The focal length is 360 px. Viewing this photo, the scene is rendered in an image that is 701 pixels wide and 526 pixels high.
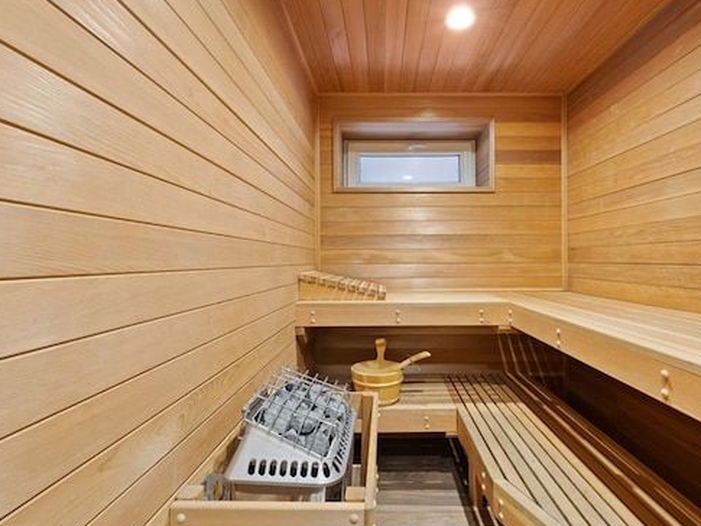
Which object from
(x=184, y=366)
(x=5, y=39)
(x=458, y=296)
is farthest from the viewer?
(x=458, y=296)

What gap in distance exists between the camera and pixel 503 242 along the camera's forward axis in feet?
7.57

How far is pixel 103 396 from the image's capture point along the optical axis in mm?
642

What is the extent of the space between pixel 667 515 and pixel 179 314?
152 cm

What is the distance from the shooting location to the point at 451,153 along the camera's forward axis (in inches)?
104

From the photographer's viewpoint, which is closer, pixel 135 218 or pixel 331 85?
pixel 135 218

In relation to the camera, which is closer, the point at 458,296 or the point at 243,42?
the point at 243,42

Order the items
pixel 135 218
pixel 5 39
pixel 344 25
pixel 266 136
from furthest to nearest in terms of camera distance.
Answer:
1. pixel 344 25
2. pixel 266 136
3. pixel 135 218
4. pixel 5 39

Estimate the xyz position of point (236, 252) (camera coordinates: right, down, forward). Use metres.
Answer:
(-0.34, -0.04, 1.14)

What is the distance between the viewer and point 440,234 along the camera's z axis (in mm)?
2330

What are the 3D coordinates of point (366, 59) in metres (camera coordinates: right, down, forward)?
(0.10, -1.13, 1.96)

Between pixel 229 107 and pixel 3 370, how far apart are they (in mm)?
843

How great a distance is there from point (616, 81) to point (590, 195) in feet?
2.02

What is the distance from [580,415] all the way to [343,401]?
145cm

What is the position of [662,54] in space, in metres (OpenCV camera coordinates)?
(1.38, -0.92, 1.42)

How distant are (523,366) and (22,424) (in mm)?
2456

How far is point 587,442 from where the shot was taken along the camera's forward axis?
1.47m

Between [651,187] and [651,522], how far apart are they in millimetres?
1310

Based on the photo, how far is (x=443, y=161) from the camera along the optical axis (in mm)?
2630

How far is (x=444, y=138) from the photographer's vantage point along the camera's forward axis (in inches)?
103

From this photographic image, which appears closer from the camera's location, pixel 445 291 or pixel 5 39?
pixel 5 39

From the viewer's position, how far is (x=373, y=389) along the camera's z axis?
1.85m

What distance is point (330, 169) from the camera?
239 centimetres
